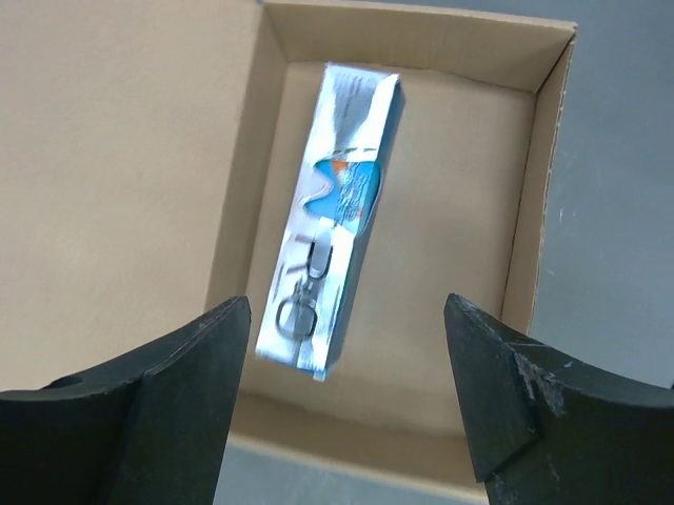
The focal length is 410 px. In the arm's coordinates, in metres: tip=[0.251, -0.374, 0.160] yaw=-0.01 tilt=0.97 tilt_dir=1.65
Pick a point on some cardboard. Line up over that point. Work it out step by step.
Cardboard: at (155, 120)
Going straight down, the gripper lands at: (372, 299)
Error right in the image ≈ -0.112 m
Error up in the image ≈ 0.098 m
Image right, in the arm's axes = (cos(yaw), sin(yaw)) = (cos(-0.01), sin(-0.01)) = (1.000, -0.010)
Image up, in the arm's axes = (-sin(yaw), cos(yaw)) = (0.010, 1.000)
Move = error right × image right + error up × image up = -0.112 × (1.000, -0.010) + 0.098 × (0.010, 1.000) = (-0.111, 0.099) m
Target = tip + move = (0.251, -0.374) + (-0.111, 0.099) = (0.140, -0.275) m
Distance to move = √((-0.111)² + 0.099²) = 0.149 m
Lined up before the move (within 0.02 m)? 0.149 ≥ 0.02, so no
